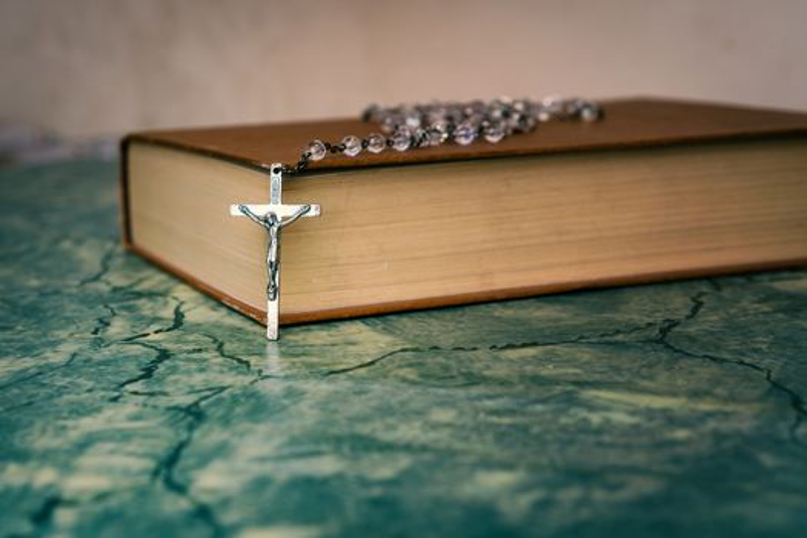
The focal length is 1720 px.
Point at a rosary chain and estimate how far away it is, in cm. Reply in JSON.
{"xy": [449, 125], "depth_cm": 45.9}
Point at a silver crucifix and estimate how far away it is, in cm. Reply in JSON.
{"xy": [274, 228], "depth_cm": 41.5}
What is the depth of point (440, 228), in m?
0.44
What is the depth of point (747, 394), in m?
0.38
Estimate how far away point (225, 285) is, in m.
0.45
